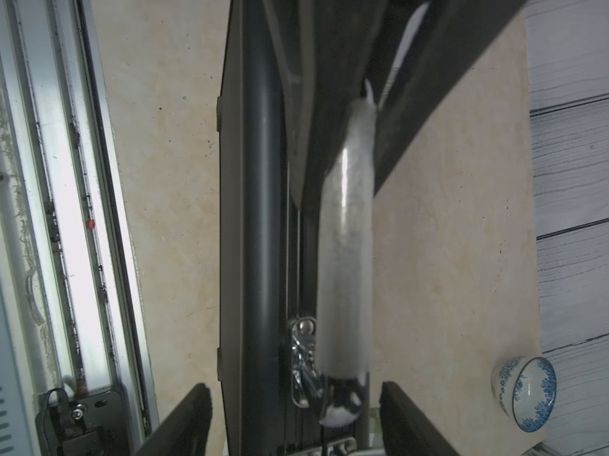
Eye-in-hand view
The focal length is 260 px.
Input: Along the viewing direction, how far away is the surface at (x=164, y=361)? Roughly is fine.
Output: 278 mm
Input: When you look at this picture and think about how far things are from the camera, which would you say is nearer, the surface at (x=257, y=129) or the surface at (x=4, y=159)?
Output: the surface at (x=257, y=129)
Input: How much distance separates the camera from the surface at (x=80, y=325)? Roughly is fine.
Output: 250 mm
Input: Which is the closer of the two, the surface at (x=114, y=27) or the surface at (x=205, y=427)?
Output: the surface at (x=205, y=427)
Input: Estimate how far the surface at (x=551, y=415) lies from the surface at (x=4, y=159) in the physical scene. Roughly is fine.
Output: 922 mm
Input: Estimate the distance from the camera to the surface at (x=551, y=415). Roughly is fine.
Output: 508 mm
